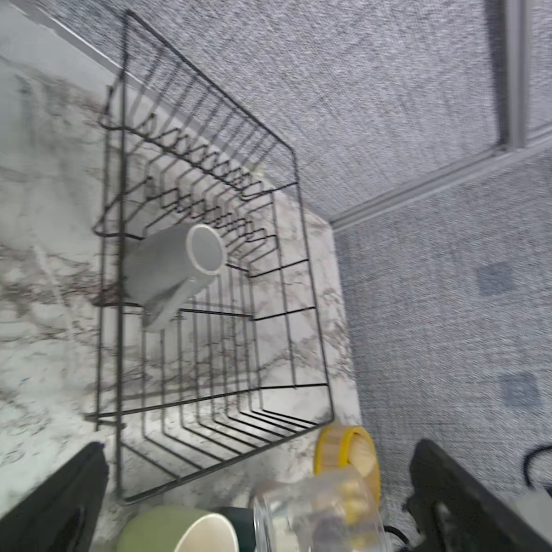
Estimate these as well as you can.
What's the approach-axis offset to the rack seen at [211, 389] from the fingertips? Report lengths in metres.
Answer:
The rack seen at [211, 389]: 0.263m.
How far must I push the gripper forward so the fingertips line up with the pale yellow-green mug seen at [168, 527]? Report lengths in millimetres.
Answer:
92mm forward.
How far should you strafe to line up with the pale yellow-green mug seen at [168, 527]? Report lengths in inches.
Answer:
Close to 3.0in left.
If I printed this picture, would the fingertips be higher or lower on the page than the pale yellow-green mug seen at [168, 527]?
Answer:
In the picture, the fingertips appear higher than the pale yellow-green mug seen at [168, 527].
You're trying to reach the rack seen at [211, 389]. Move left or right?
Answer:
That's left.
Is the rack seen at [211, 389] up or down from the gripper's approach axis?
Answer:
Move the gripper down.
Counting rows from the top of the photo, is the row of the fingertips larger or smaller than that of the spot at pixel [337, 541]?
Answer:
The row number is smaller for the fingertips.
